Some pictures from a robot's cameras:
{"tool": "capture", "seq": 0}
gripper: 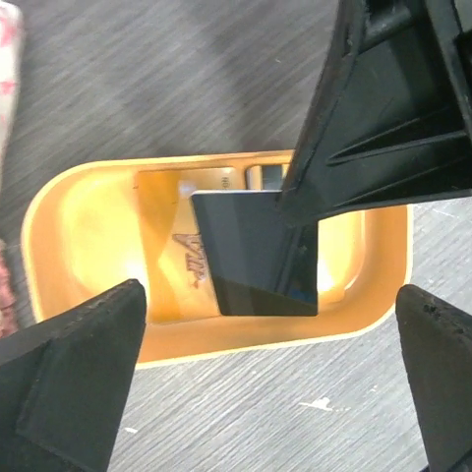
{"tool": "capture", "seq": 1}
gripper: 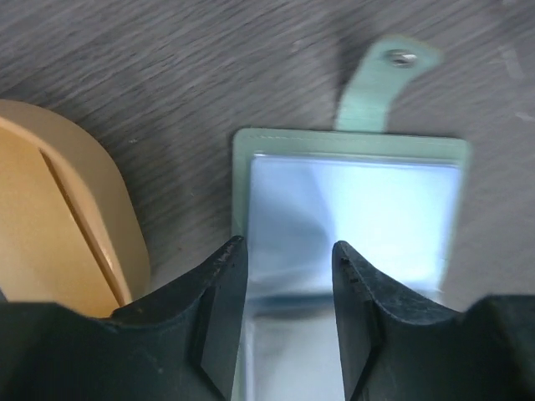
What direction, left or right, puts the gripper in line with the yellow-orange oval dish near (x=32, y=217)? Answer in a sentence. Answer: It's left for the yellow-orange oval dish near (x=32, y=217).
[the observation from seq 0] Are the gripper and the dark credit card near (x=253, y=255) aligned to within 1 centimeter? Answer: No.
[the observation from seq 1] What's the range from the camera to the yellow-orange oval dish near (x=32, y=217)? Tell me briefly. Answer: Roughly 13.3 centimeters.
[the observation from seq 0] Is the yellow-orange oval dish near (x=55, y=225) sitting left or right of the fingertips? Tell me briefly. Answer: From what I can see, left.
